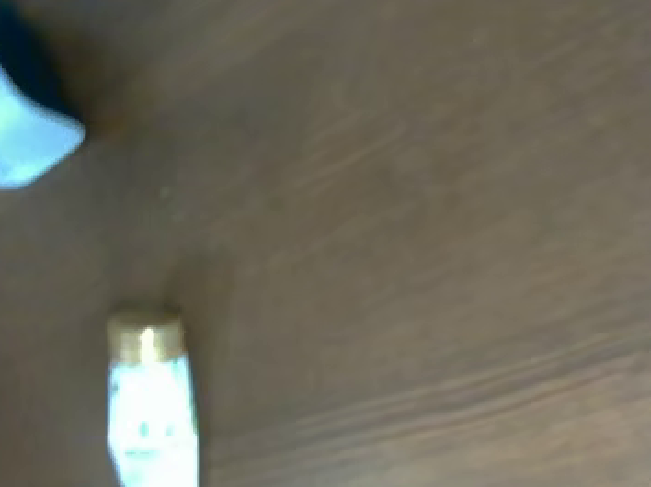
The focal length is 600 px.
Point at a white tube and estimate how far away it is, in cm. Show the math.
Position in the image: (149, 412)
Edges: (113, 455), (197, 452)
Span in pixels = √((197 - 113)² + (455 - 452)²) = 84 px
Physical span ≈ 5.9 cm
Distance = focal length · physical span / span in pixels = 600 · 5.9 / 84 = 42.1 cm
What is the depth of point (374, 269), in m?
0.38
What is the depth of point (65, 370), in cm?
47.5
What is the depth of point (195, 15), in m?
0.40
